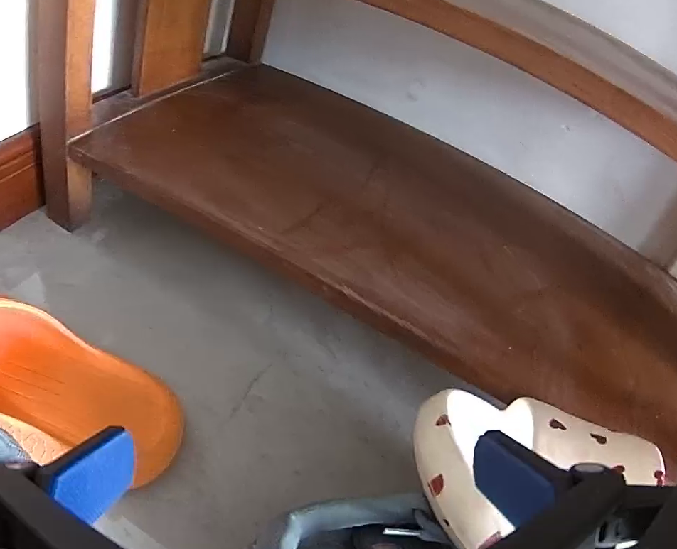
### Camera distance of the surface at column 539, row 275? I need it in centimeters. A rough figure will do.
I'd estimate 41 cm.

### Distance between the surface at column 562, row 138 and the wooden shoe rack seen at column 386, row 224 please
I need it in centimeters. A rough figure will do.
approx 28 cm

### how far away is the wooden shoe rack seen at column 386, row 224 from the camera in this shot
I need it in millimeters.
Its depth is about 400 mm.

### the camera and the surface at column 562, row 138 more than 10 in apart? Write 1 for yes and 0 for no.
1

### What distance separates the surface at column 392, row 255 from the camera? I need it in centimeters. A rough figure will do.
Around 37 cm.

